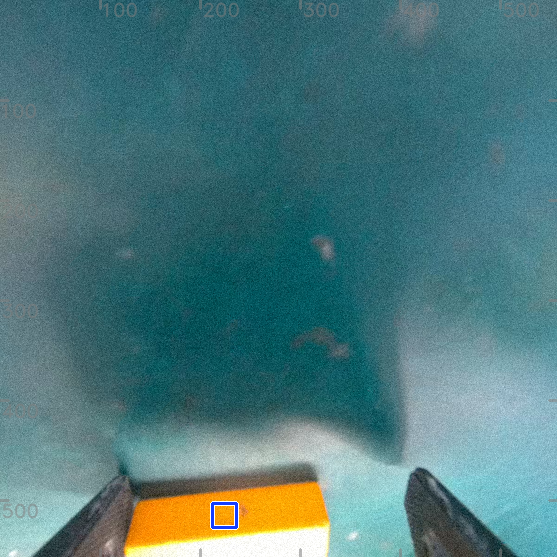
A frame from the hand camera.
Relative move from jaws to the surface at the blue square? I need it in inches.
0.5 inches left; 0.2 inches down; 0.2 inches back.

